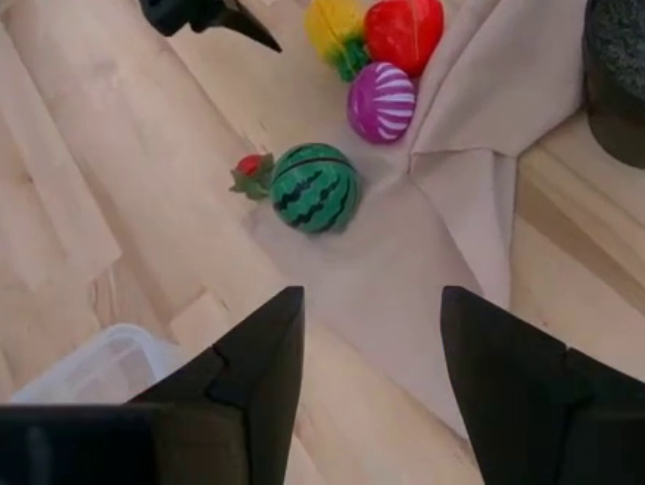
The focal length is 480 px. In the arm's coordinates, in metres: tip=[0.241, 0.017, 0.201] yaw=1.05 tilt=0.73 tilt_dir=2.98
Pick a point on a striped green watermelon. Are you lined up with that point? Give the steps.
Striped green watermelon: at (314, 183)
Going straight down, the gripper lands at: (453, 351)
Error right in the picture ≈ -0.077 m
Error up in the picture ≈ 0.104 m
Picture right, in the arm's axes = (cos(yaw), sin(yaw)) = (cos(1.05), sin(1.05)) = (0.498, 0.867)
Picture up, in the arm's axes = (-sin(yaw), cos(yaw)) = (-0.867, 0.498)
Move = error right * picture right + error up * picture up = -0.077 * (0.498, 0.867) + 0.104 * (-0.867, 0.498) = (-0.129, -0.015) m
New position = tip + move = (0.241, 0.017) + (-0.129, -0.015) = (0.112, 0.002) m
Length of the move = sqrt((-0.129)^2 + (-0.015)^2) = 0.130 m
Lined up (within 0.02 m)? 0.130 >= 0.02, so no
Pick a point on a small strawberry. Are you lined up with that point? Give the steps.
Small strawberry: at (252, 173)
Going straight down, the gripper lands at: (453, 351)
Error right in the picture ≈ -0.136 m
Error up in the picture ≈ 0.129 m
Picture right, in the arm's axes = (cos(yaw), sin(yaw)) = (cos(1.05), sin(1.05)) = (0.498, 0.867)
Picture up, in the arm's axes = (-sin(yaw), cos(yaw)) = (-0.867, 0.498)
Move = error right * picture right + error up * picture up = -0.136 * (0.498, 0.867) + 0.129 * (-0.867, 0.498) = (-0.180, -0.054) m
New position = tip + move = (0.241, 0.017) + (-0.180, -0.054) = (0.061, -0.037) m
Length of the move = sqrt((-0.180)^2 + (-0.054)^2) = 0.188 m
Lined up (within 0.02 m)? 0.188 >= 0.02, so no
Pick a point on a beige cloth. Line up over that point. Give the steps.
Beige cloth: at (421, 242)
Going straight down, the gripper lands at: (453, 351)
Error right in the picture ≈ -0.016 m
Error up in the picture ≈ 0.074 m
Picture right, in the arm's axes = (cos(yaw), sin(yaw)) = (cos(1.05), sin(1.05)) = (0.498, 0.867)
Picture up, in the arm's axes = (-sin(yaw), cos(yaw)) = (-0.867, 0.498)
Move = error right * picture right + error up * picture up = -0.016 * (0.498, 0.867) + 0.074 * (-0.867, 0.498) = (-0.072, 0.023) m
New position = tip + move = (0.241, 0.017) + (-0.072, 0.023) = (0.169, 0.040) m
Length of the move = sqrt((-0.072)^2 + 0.023^2) = 0.076 m
Lined up to begin with (within 0.02 m)? 0.076 >= 0.02, so no
